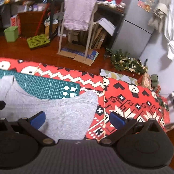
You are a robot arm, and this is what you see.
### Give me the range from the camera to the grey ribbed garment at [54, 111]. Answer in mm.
roughly 211 millimetres

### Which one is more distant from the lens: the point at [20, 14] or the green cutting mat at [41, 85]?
the point at [20, 14]

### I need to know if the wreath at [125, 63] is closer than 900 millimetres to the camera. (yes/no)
no

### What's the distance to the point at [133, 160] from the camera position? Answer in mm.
roughly 36 millimetres

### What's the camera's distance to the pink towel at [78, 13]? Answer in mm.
roughly 764 millimetres

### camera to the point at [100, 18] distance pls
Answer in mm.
roughly 1202 millimetres

